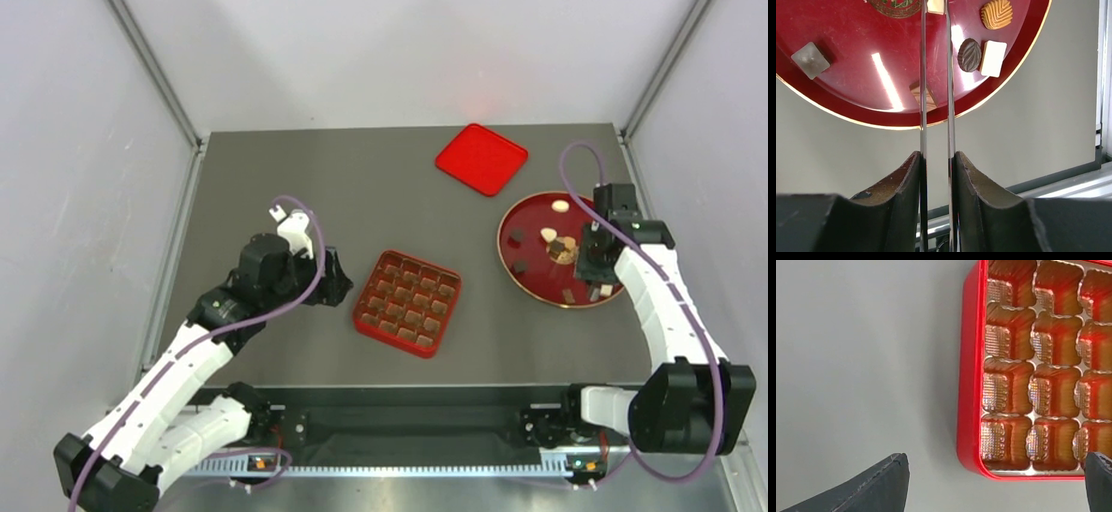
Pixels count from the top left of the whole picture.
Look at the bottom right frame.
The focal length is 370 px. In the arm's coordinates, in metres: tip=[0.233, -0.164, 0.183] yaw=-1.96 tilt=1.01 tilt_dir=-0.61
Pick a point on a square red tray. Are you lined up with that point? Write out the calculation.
Square red tray: at (970, 368)
Where the gripper would land if it went straight down: (931, 456)
Error right in the image ≈ 0.023 m
Error up in the image ≈ 0.069 m
Image right, in the arm's axes = (cos(yaw), sin(yaw)) = (cos(-1.96), sin(-1.96)) = (-0.379, -0.925)
Image up, in the arm's axes = (-sin(yaw), cos(yaw)) = (0.925, -0.379)
Move = error right × image right + error up × image up = 0.023 × (-0.379, -0.925) + 0.069 × (0.925, -0.379) = (0.055, -0.047) m
Target = tip + move = (0.233, -0.164) + (0.055, -0.047) = (0.288, -0.211) m
Distance to move = √(0.055² + (-0.047)²) = 0.072 m
Lined up (within 0.02 m)? 0.072 ≥ 0.02, so no
